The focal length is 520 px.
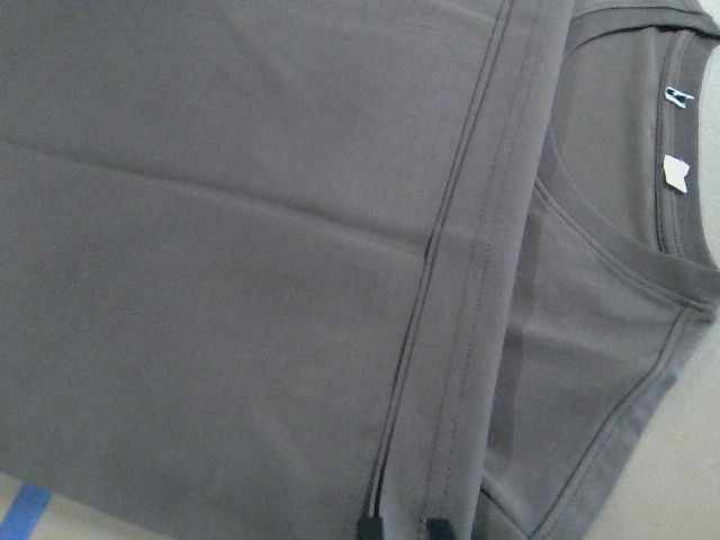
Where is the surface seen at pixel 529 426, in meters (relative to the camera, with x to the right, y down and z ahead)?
(0.064, 0.060, 0.197)

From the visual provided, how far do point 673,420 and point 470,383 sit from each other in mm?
87

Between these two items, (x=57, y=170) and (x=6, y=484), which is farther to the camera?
(x=57, y=170)

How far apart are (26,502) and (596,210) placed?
25.4 centimetres

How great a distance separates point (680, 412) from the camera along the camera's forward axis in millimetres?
210

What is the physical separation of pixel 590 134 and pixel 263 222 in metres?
0.17

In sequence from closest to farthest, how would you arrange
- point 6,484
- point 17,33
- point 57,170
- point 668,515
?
1. point 6,484
2. point 668,515
3. point 57,170
4. point 17,33

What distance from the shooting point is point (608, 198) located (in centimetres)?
24.9

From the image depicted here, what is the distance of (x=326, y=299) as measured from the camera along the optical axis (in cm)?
20.7

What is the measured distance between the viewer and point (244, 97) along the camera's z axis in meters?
0.24

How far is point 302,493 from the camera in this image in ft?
0.57

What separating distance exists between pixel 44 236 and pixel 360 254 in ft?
0.41

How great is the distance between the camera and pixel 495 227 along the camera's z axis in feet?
0.76

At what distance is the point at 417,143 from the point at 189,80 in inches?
4.37

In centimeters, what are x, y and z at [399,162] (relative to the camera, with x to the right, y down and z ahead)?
(1.8, -4.9, 24.1)

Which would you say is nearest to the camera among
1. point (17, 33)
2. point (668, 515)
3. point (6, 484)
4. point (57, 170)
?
point (6, 484)

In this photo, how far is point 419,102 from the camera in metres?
0.26

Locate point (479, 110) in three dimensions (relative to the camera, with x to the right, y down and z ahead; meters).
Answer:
(0.059, -0.079, 0.261)

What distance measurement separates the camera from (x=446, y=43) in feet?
0.92

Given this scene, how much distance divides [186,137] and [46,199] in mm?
61

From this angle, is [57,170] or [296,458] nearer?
[296,458]

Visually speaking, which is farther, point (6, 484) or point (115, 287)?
point (115, 287)

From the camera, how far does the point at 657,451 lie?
201 millimetres
